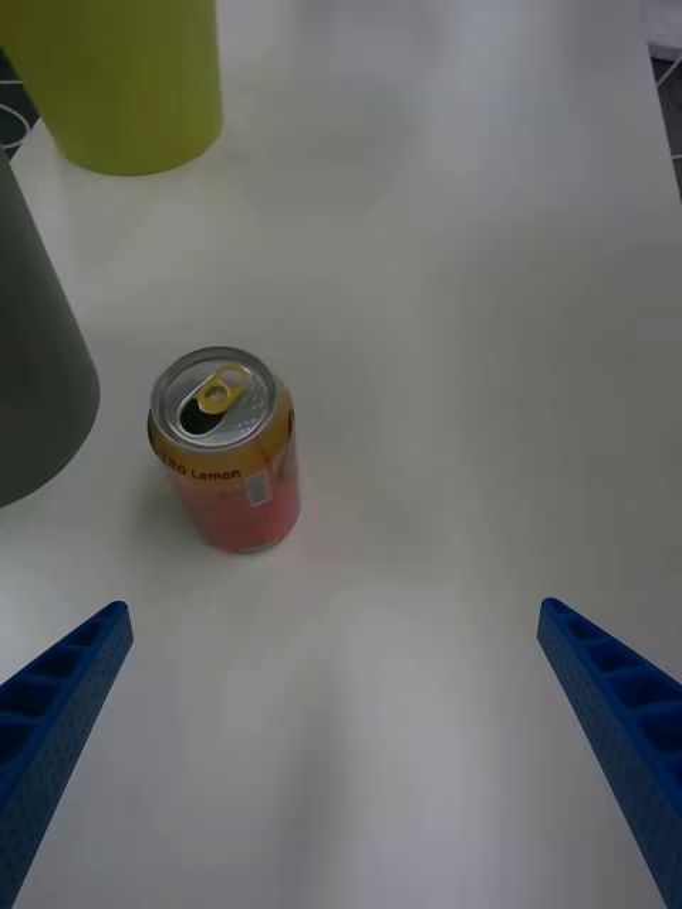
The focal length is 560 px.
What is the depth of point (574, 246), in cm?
46.9
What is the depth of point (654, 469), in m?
0.370
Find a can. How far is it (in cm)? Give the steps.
Position in the image: (229, 467)
Opposite edges: (156, 454), (294, 446)
Apparent size = √((294 − 156)² + (454 − 446)²) = 138 px
Physical size ≈ 6.2 cm
Distance = focal length × physical size ÷ apparent size = 560 × 6.2 ÷ 138 = 25.2 cm
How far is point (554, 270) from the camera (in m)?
0.455
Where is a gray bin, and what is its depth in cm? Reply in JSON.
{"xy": [36, 384], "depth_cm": 30.4}
